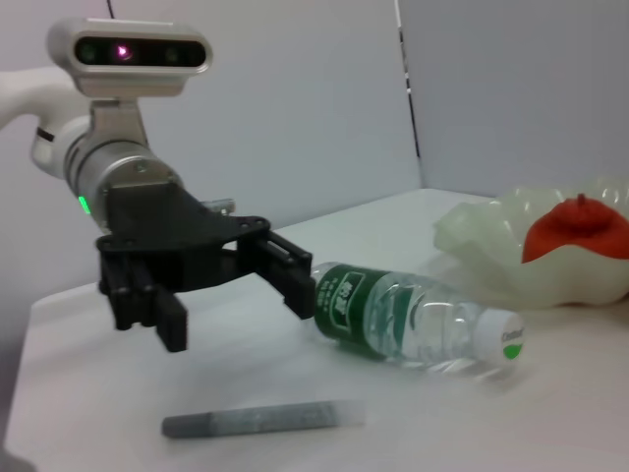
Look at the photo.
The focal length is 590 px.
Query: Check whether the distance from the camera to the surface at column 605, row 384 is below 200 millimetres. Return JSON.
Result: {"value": false}
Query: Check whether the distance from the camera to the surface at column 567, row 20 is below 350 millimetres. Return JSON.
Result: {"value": false}
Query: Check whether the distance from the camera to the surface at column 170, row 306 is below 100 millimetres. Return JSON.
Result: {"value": false}
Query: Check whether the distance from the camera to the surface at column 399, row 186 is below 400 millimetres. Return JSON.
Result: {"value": false}
